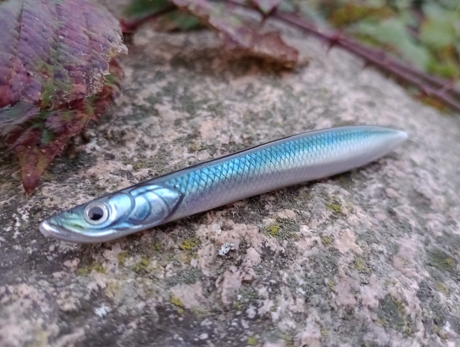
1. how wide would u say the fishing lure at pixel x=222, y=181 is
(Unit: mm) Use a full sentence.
The true width of the fishing lure at pixel x=222, y=181 is 13 mm.
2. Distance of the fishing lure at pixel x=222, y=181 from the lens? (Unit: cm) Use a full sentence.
The estimated depth of the fishing lure at pixel x=222, y=181 from the camera is 13.7 cm.
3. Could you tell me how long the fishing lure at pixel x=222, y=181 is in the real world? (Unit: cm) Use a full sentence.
Physically, the fishing lure at pixel x=222, y=181 is about 10.8 cm in length.
